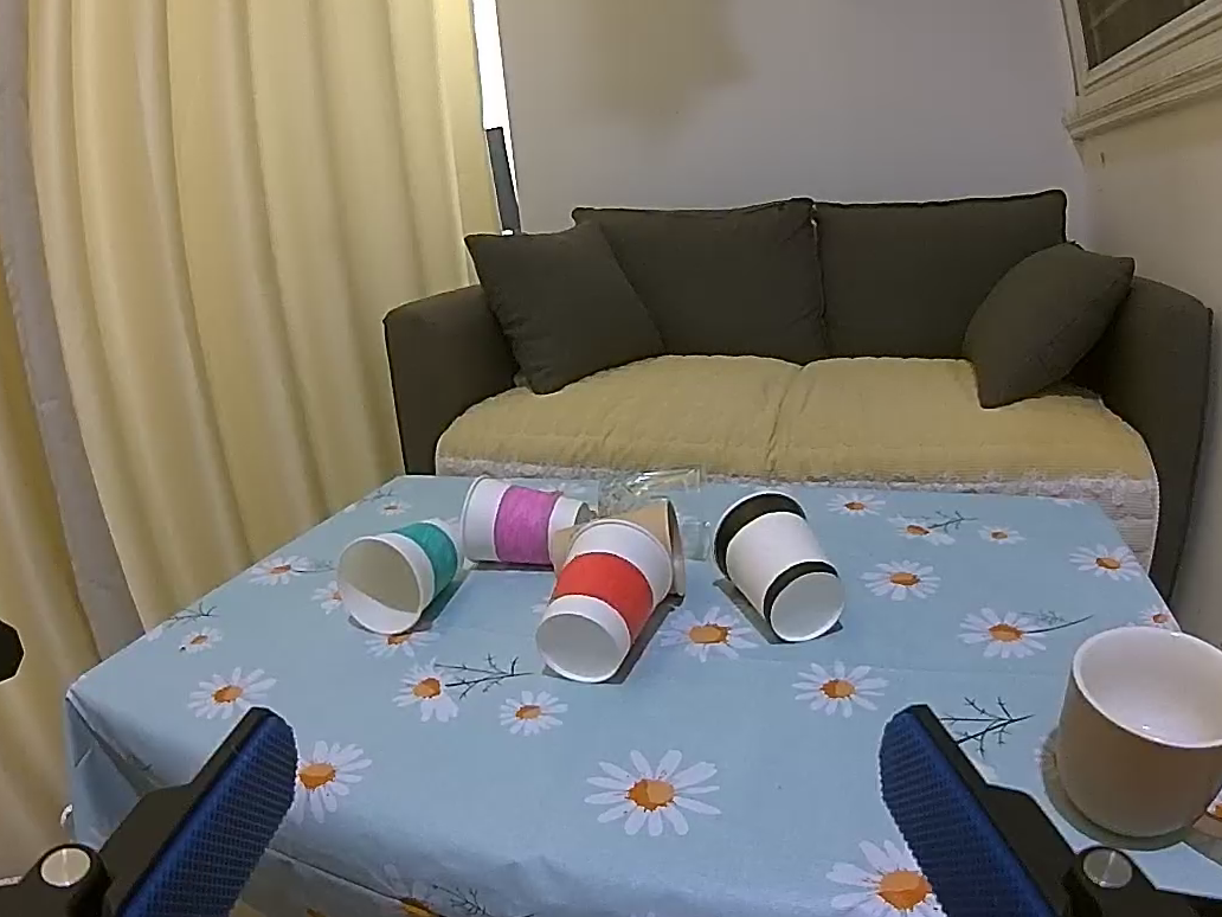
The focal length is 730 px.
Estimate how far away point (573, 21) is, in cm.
151.1
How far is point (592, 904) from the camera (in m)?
0.290
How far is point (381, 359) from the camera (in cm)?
147.2
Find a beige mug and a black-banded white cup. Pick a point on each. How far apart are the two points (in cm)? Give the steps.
Beige mug: pixel (1159, 711), depth ≈ 24.6 cm
Black-banded white cup: pixel (771, 556), depth ≈ 45.4 cm
Gap in the image plane ≈ 15.8 cm
Depth gap = 45.4 - 24.6 = 20.8 cm
Total distance = sqrt(gap in the image plane^2 + depth gap^2) = sqrt(15.8^2 + 20.8^2) = 26.1 cm
